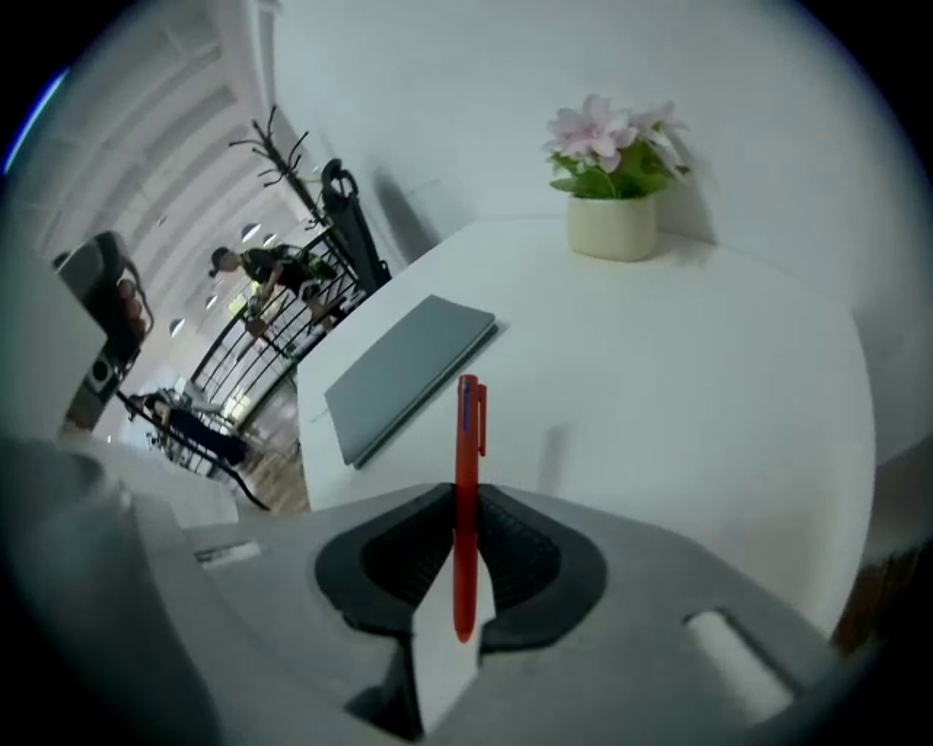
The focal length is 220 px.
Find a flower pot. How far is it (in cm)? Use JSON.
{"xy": [604, 229], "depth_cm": 22.9}
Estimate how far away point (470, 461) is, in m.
0.108
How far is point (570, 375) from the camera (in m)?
0.178
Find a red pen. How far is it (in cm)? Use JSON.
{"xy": [468, 472], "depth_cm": 10.5}
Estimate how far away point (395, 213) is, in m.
0.918
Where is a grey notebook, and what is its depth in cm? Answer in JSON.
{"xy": [423, 350], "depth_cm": 25.3}
